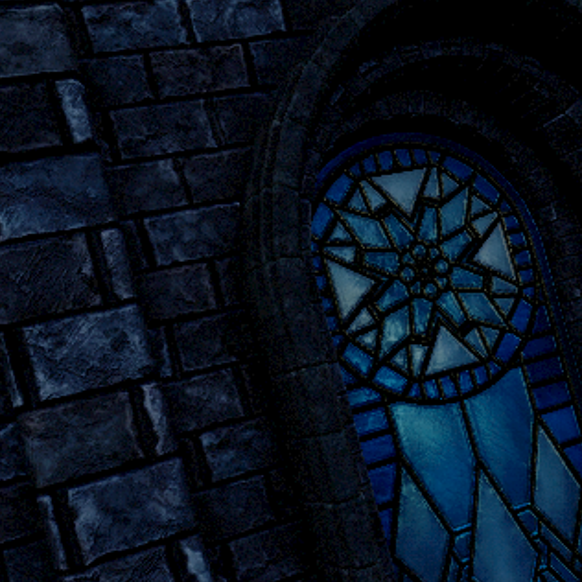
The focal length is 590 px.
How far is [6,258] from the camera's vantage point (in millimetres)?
1699

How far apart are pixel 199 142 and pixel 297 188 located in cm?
44

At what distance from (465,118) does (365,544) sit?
1.95 metres

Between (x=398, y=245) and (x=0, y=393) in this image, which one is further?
(x=398, y=245)

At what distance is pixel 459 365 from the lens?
8.68 ft

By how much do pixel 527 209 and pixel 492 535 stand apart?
59.4 inches

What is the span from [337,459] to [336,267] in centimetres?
107

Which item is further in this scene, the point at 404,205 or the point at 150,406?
the point at 404,205

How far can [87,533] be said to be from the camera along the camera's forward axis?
1587 millimetres

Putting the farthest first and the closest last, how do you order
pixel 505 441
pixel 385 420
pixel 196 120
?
1. pixel 505 441
2. pixel 385 420
3. pixel 196 120

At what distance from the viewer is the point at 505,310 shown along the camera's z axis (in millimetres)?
2786

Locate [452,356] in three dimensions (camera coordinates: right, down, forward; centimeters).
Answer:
(70, 30, 264)

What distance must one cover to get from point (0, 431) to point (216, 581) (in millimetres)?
803

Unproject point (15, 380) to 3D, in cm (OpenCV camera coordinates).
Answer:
(-80, 26, 163)

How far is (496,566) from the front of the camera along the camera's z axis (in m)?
2.49

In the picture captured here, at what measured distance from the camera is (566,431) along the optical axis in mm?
2748

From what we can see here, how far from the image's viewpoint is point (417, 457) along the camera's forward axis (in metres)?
2.48

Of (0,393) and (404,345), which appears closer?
(0,393)

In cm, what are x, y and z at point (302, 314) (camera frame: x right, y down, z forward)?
(3, 8, 173)

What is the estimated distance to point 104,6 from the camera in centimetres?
205

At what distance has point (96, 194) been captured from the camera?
1.83 m

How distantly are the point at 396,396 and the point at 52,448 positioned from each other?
57.2 inches

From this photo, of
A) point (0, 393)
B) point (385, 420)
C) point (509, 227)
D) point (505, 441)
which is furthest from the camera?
point (509, 227)
